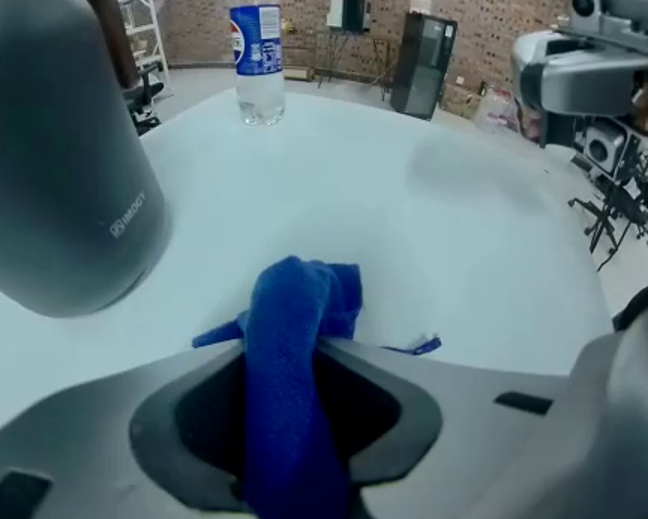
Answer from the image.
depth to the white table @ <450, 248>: 172 mm
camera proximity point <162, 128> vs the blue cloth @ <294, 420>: The blue cloth @ <294, 420>
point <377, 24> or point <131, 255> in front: Point <131, 255>
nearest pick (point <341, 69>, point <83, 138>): Point <83, 138>
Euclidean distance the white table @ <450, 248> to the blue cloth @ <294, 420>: 158 mm
